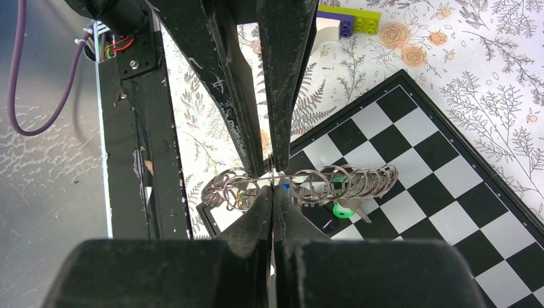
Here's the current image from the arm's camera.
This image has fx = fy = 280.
If a wipe transition reveals the image starting from the right edge, is the gripper revealed after or before the small yellow block at (367, 17)? Answer: after
Tapping the chessboard at (450, 202) on its left edge sends it which way, toward the centre or away from the centre of the image? Answer: away from the centre
Which direction, left or right, do you sweep the small yellow block at (367, 17) to get it closer to the gripper, as the camera sees it? Answer: left
